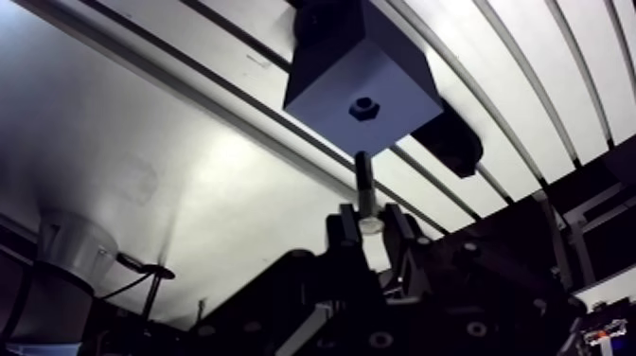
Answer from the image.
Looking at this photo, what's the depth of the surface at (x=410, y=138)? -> 336 mm
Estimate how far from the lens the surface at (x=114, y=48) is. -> 272 mm
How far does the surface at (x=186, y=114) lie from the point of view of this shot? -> 316 mm
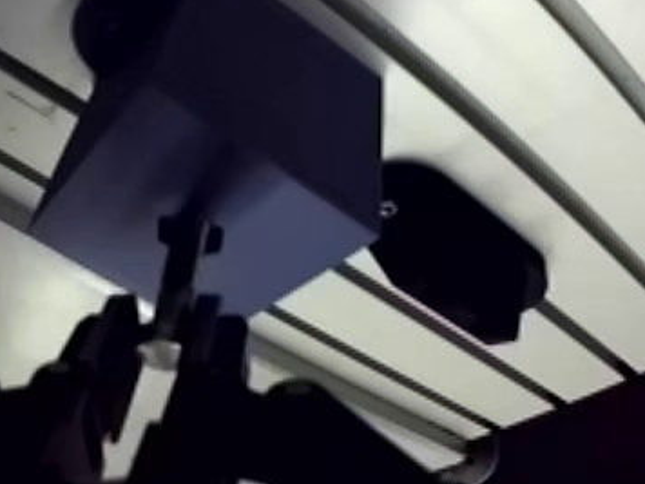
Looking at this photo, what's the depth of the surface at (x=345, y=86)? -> 211 mm
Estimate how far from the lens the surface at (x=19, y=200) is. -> 296 mm
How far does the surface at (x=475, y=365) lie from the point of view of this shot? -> 371 mm
